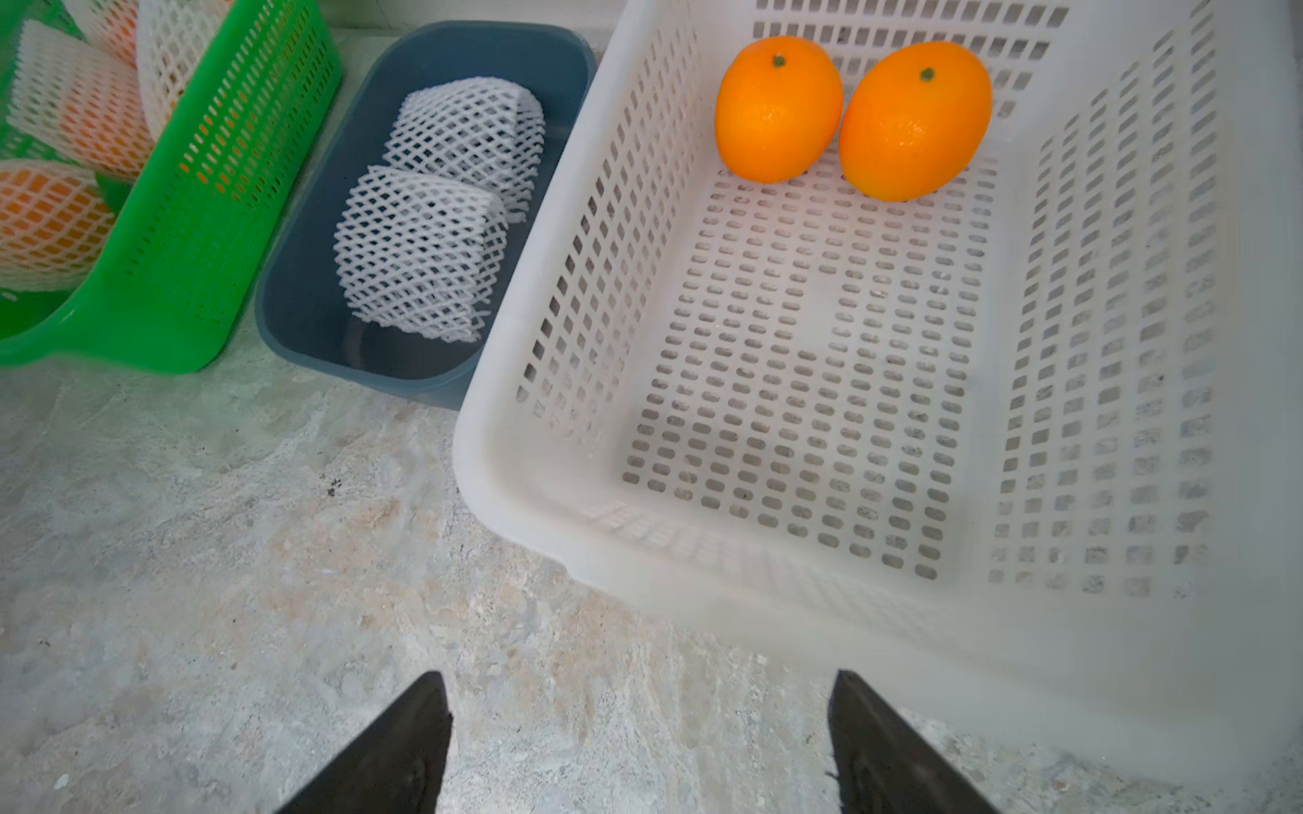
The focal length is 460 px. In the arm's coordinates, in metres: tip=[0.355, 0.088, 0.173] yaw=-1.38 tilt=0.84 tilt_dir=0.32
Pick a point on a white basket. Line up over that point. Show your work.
White basket: pixel (843, 422)
Going straight down, the gripper lands at: (676, 646)
Offset right in the image ≈ 0.097 m
Offset up in the image ≈ 0.110 m
Image right, in the arm's axes = (cos(yaw), sin(yaw)) = (cos(-1.38), sin(-1.38)) = (0.190, -0.982)
Image up, in the arm's axes = (-sin(yaw), cos(yaw)) = (0.982, 0.190)
Move = offset right × image right + offset up × image up = 0.097 × (0.190, -0.982) + 0.110 × (0.982, 0.190) = (0.126, -0.074) m
New position = tip + move = (0.355, 0.088) + (0.126, -0.074) = (0.481, 0.014) m
Length of the move = √(0.126² + (-0.074)²) = 0.146 m
Lined up before the move (within 0.02 m)? 0.146 ≥ 0.02, so no
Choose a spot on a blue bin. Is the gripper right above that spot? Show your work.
Blue bin: pixel (309, 326)
Going straight down, the gripper lands at: (676, 646)
Offset right in the image ≈ -0.224 m
Offset up in the image ≈ 0.171 m
Image right, in the arm's axes = (cos(yaw), sin(yaw)) = (cos(-1.38), sin(-1.38)) = (0.190, -0.982)
Image up, in the arm's axes = (-sin(yaw), cos(yaw)) = (0.982, 0.190)
Move = offset right × image right + offset up × image up = -0.224 × (0.190, -0.982) + 0.171 × (0.982, 0.190) = (0.125, 0.252) m
New position = tip + move = (0.355, 0.088) + (0.125, 0.252) = (0.480, 0.340) m
Length of the move = √(0.125² + 0.252²) = 0.281 m
Lined up (within 0.02 m)? 0.281 ≥ 0.02, so no
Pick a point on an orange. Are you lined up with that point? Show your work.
Orange: pixel (916, 123)
Going straight down, the gripper lands at: (676, 646)
Offset right in the image ≈ 0.138 m
Offset up in the image ≈ 0.243 m
Image right, in the arm's axes = (cos(yaw), sin(yaw)) = (cos(-1.38), sin(-1.38)) = (0.190, -0.982)
Image up, in the arm's axes = (-sin(yaw), cos(yaw)) = (0.982, 0.190)
Move = offset right × image right + offset up × image up = 0.138 × (0.190, -0.982) + 0.243 × (0.982, 0.190) = (0.265, -0.089) m
New position = tip + move = (0.355, 0.088) + (0.265, -0.089) = (0.620, -0.001) m
Length of the move = √(0.265² + (-0.089)²) = 0.280 m
Lined up (within 0.02 m)? 0.280 ≥ 0.02, so no
